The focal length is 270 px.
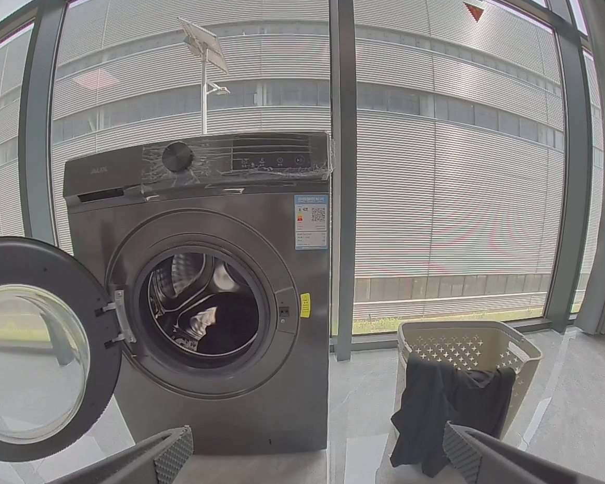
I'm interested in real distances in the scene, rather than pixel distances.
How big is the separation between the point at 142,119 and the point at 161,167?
34.84 inches

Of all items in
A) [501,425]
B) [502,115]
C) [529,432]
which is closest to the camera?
[501,425]

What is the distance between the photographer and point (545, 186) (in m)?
1.263

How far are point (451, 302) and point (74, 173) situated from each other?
5.349 ft

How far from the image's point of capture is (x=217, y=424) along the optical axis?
1.953 ft

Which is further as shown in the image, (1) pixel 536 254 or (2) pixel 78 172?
(1) pixel 536 254

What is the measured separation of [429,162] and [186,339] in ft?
4.042

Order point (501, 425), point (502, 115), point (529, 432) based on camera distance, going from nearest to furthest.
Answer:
point (501, 425) → point (529, 432) → point (502, 115)

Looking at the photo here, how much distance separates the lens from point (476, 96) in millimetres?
1166

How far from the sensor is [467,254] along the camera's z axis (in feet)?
4.236

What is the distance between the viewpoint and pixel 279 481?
1.776ft

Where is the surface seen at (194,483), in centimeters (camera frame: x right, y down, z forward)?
(-30.4, 63.2, 51.7)

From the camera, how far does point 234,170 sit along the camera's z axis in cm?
51.2

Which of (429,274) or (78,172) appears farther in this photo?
(429,274)

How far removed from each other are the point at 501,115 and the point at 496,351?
1.221 metres

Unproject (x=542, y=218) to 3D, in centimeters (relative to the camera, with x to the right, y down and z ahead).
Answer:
(141.4, -20.6, 129.1)

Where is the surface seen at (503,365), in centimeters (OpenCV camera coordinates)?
(62.9, 35.8, 65.6)

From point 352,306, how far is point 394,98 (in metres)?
0.962

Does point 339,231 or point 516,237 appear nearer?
point 339,231

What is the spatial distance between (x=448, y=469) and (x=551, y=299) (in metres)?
1.502

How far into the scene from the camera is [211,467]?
576mm

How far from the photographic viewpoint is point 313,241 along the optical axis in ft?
1.804

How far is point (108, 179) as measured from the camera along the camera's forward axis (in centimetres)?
49.7
